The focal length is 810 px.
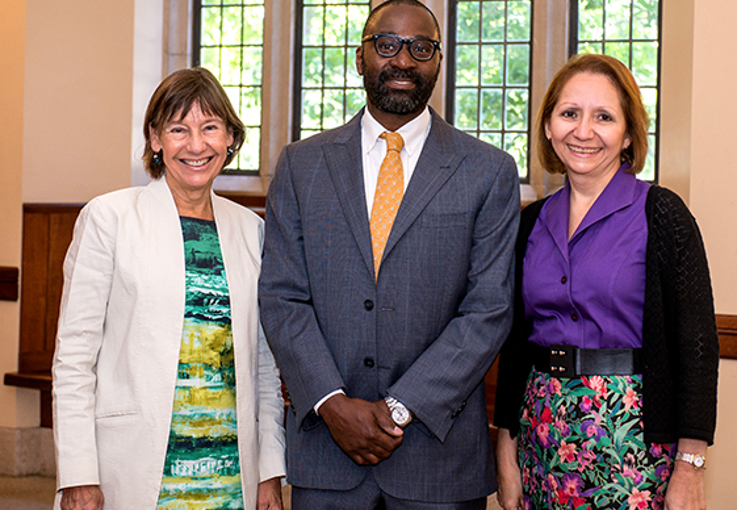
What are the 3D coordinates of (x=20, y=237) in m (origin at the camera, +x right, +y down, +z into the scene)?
(-1.99, -0.10, 4.68)

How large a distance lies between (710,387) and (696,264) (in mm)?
272

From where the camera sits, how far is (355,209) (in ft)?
6.30

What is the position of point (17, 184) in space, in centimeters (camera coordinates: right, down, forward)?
(-201, -40, 468)

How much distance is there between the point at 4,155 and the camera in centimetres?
471

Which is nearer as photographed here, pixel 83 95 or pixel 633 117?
pixel 633 117

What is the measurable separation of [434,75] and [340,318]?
0.64m

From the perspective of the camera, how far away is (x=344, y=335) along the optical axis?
190cm

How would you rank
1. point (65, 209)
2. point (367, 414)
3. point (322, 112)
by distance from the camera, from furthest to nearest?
point (322, 112), point (65, 209), point (367, 414)

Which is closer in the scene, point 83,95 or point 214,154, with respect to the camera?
point 214,154

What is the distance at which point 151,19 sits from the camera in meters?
5.53

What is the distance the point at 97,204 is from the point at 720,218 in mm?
2663

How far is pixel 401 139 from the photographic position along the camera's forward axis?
200 centimetres

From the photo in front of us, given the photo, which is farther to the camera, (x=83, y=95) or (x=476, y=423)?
(x=83, y=95)

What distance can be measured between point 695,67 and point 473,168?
6.70ft

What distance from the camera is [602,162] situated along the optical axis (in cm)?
192

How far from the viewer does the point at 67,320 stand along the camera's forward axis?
1.89m

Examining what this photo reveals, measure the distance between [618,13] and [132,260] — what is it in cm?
416

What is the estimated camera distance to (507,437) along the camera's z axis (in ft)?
6.67

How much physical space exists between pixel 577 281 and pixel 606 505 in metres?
0.50

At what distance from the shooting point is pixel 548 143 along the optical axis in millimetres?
2114

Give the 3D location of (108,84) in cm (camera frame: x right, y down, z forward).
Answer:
(-164, -108, 516)

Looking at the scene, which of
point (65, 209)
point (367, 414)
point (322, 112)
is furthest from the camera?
point (322, 112)
